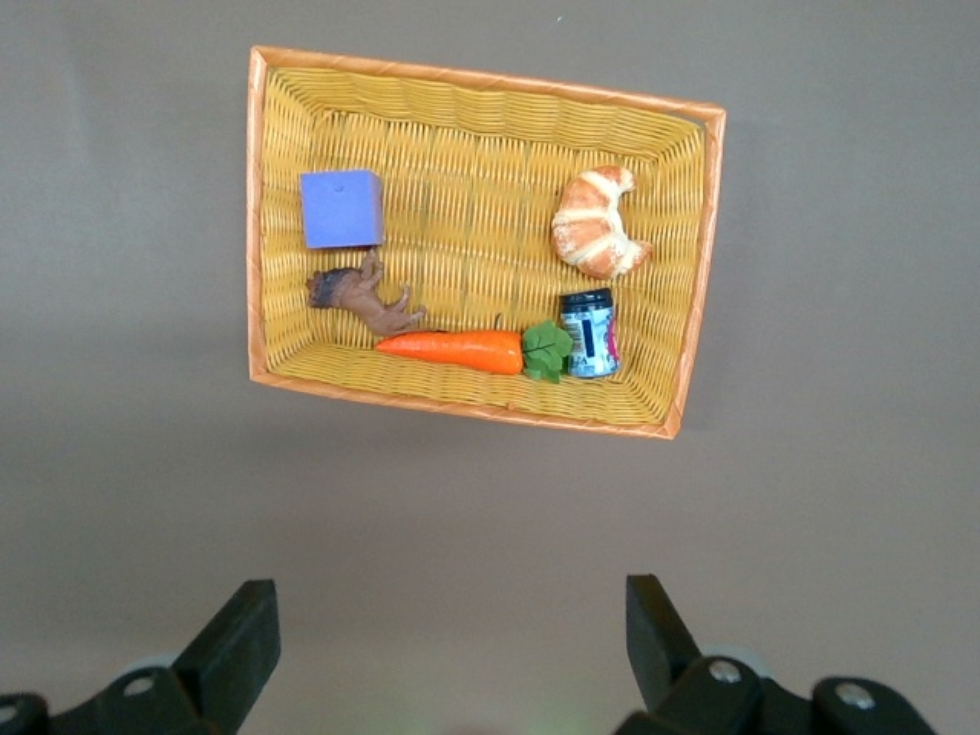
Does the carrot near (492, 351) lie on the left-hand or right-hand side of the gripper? right
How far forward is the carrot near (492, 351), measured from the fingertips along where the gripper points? 38.6cm
